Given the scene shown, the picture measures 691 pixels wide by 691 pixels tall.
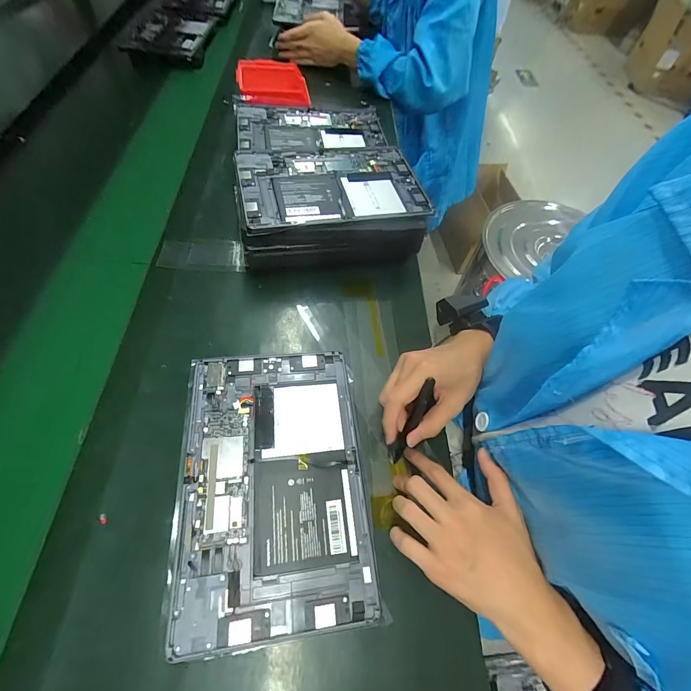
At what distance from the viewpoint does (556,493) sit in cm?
25.6

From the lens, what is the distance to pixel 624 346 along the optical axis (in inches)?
8.17

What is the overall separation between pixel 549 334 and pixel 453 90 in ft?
2.640

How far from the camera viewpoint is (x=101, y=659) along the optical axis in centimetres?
26.2

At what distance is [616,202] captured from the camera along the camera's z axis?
0.319 m

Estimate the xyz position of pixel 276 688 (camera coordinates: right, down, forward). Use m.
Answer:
(-0.055, 0.273, 0.262)

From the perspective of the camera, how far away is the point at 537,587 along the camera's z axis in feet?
0.870

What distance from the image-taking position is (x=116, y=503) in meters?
0.318

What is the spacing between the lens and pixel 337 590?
0.279 m

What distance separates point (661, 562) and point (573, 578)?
74mm

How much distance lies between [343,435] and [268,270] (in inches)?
9.78

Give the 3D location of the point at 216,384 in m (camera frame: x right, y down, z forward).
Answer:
(-0.142, 0.043, 0.361)

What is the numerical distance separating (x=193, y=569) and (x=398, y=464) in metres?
0.212

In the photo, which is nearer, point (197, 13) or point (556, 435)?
point (556, 435)

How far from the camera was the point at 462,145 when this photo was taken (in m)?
1.039

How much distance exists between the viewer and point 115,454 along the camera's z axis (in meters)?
0.338

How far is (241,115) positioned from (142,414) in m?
0.544

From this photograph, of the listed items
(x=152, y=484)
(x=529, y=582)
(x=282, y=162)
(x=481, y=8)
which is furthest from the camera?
(x=481, y=8)

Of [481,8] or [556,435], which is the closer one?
[556,435]

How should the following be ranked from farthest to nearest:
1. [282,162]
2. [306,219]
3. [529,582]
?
[282,162] > [306,219] > [529,582]

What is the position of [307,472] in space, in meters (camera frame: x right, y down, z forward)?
(-0.037, 0.124, 0.323)

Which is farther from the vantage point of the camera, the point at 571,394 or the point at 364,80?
the point at 364,80

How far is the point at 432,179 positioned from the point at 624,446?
1060mm
